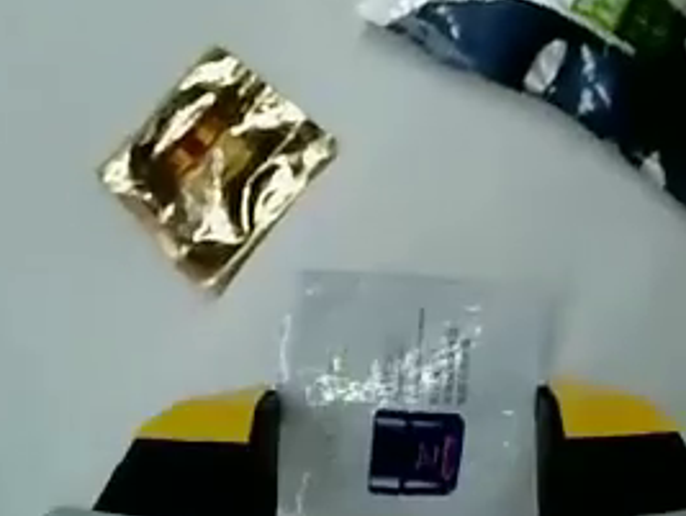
> For this image, is the surface at column 612, row 65 less than 0.3 m away from the camera?
Yep.
> At what distance from the camera does the surface at column 584, row 245 appear?
0.155 m.
> Which of the surface at column 181, row 50 or the surface at column 322, row 430 is the shorter distance from the camera?
The surface at column 322, row 430.
> distance the surface at column 322, row 430 and the surface at column 584, row 245
0.094 m.
> Quick one: the surface at column 543, row 155 or the surface at column 255, row 447, which is farther out from the camera?
The surface at column 543, row 155.
